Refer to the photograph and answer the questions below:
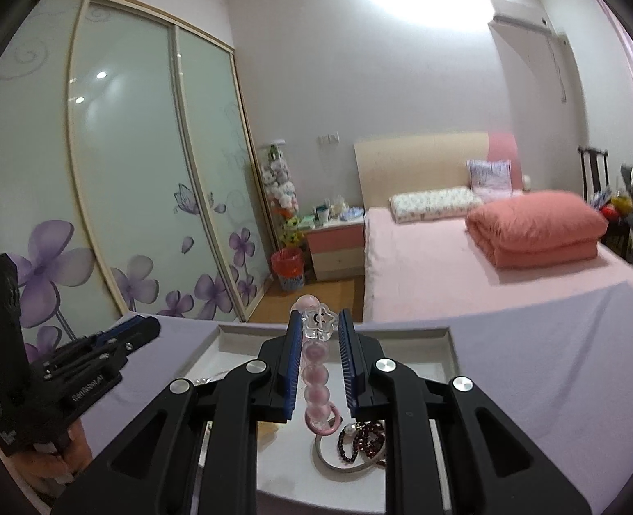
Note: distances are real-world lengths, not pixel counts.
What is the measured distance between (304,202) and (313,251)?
498 mm

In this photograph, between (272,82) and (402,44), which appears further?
(272,82)

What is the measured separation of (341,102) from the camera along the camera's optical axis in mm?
1810

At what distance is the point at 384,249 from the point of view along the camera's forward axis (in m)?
1.32

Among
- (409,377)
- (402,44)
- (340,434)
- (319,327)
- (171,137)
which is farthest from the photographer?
(402,44)

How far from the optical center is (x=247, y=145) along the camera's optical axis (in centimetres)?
203.7

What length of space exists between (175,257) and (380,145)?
168.0 centimetres

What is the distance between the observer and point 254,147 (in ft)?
6.87

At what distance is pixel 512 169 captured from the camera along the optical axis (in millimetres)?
1579

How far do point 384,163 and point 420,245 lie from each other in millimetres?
932

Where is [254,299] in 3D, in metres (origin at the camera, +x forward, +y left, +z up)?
(1.934, 0.483, -0.327)

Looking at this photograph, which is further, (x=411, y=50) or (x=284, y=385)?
(x=411, y=50)

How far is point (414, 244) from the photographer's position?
1.28 m

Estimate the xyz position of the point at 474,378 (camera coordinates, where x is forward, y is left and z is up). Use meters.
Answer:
(0.207, -0.165, -0.129)

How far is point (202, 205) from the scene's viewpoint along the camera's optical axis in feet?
4.74

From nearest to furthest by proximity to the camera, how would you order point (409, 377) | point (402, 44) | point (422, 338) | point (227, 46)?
point (409, 377)
point (422, 338)
point (402, 44)
point (227, 46)

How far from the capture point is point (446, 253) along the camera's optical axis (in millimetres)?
1117

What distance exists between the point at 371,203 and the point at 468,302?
140.3 cm

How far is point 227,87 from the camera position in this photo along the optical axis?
1714 mm

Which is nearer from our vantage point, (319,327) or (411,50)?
(319,327)

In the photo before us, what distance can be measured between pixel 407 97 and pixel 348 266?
1.50 meters

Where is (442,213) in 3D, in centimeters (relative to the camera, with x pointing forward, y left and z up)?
(151.5, -83.0, 29.1)

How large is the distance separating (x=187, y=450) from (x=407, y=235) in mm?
1503
